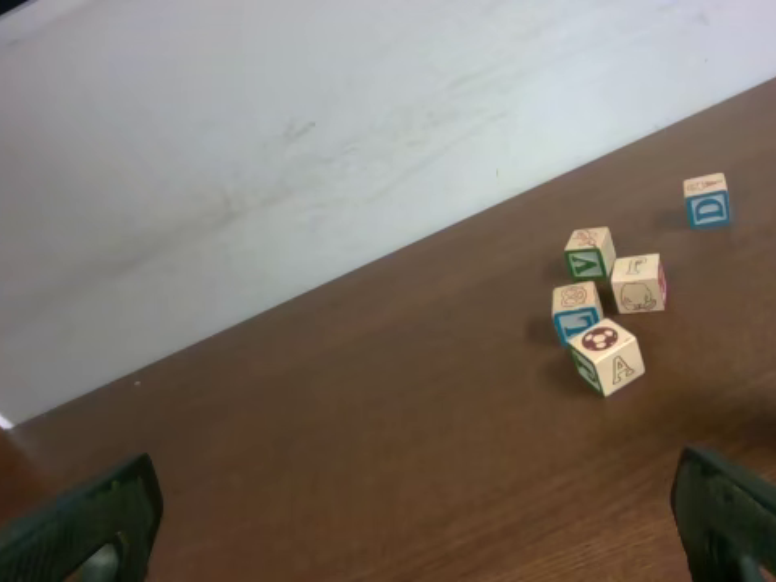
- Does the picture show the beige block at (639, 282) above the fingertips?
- Yes.
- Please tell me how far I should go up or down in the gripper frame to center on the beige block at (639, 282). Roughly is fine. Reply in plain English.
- It's 3 inches down in the gripper's frame.
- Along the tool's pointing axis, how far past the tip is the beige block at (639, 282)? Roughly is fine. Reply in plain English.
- Approx. 10 inches.
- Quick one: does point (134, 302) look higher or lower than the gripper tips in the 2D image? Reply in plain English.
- In the 2D image, point (134, 302) appears higher than the gripper tips.
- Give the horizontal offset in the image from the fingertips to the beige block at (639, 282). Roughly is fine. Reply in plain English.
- Estimate: 6 inches right.
